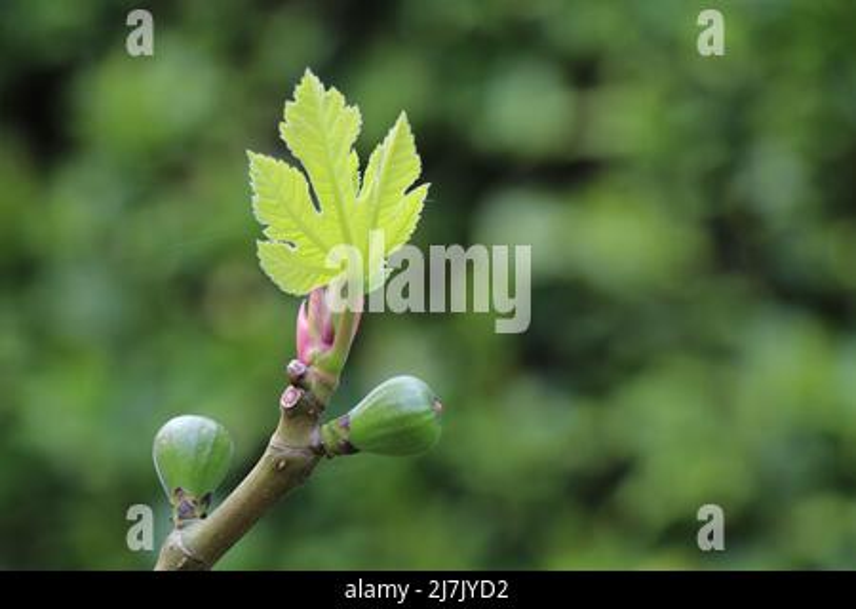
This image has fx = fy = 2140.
distance from camera to the small green fig near x=389, y=421, in centimetres? Return JSON.
Answer: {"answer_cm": 48.1}
The pink bud near x=314, y=328 and the small green fig near x=389, y=421: distance, in centimetres? Return JSON.
Answer: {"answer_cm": 2.9}
Now find how far point x=314, y=101 is from the young fig leaf near x=333, y=193. Measure in centimetres. Return JSON.
Answer: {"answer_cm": 2.1}
Point x=366, y=263: more than 82 centimeters from the lens or not? Return JSON.
Answer: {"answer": false}
What's the camera depth reading for the pink bud, in centimetres? Return JSON.
Answer: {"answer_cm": 46.9}
How far is the young fig leaf from where the picture was taken, in centimetres? Return JSON.
Answer: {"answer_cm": 46.7}
